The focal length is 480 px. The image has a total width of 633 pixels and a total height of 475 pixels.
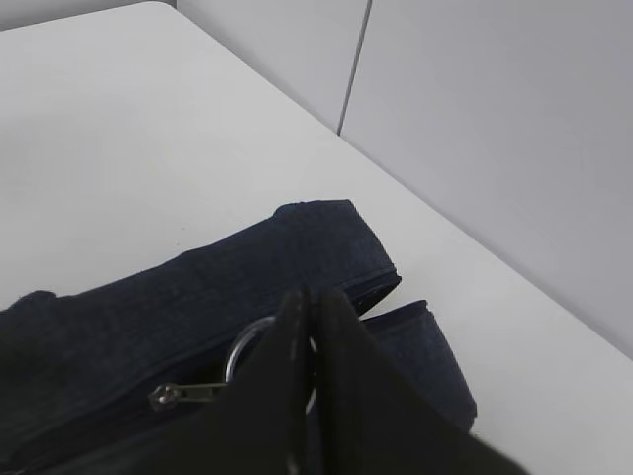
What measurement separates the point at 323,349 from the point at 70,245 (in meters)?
0.393

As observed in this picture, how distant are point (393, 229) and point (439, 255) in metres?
0.052

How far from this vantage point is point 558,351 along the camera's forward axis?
418mm

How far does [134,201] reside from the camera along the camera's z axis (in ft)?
1.538

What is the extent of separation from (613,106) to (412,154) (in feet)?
0.647

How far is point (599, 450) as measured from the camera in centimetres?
36.4

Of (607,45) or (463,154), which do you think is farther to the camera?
(463,154)

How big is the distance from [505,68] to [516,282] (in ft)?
0.647

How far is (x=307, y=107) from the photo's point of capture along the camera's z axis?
615 millimetres

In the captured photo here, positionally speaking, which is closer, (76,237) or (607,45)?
(607,45)

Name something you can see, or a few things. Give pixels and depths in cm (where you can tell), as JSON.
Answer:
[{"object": "ring", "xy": [248, 346]}, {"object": "grey wall", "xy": [495, 148], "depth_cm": 44.0}]

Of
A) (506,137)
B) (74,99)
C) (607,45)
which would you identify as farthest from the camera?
(74,99)

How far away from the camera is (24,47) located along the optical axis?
62.2cm

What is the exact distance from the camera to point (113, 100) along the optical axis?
57.0cm

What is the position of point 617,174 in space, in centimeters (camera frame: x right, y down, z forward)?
(22.8, -3.4, 37.3)

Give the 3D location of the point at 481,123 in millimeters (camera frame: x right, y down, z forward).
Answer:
(146, -87, 439)

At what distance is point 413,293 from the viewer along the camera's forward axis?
44.0 cm

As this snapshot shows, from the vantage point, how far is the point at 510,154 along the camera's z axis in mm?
431
